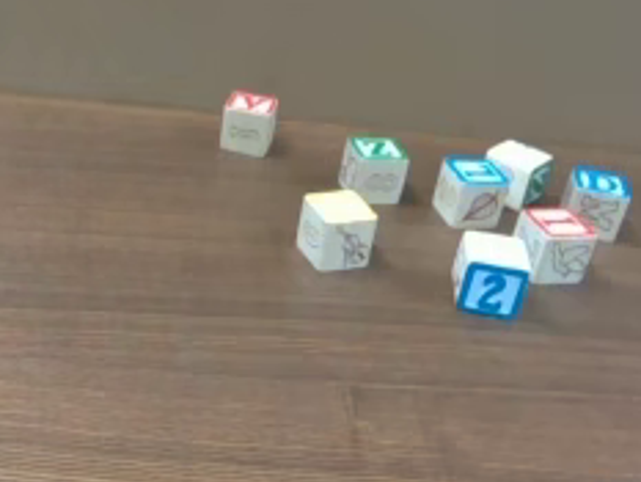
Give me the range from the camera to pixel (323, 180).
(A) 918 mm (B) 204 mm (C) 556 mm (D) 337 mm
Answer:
C
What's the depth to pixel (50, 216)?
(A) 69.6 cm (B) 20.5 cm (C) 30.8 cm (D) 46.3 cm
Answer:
D
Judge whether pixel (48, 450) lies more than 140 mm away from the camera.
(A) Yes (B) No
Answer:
A
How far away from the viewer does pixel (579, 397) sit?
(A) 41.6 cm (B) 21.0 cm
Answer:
A
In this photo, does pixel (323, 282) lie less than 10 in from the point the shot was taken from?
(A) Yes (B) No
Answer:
B
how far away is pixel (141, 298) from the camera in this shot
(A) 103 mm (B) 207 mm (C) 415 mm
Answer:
C
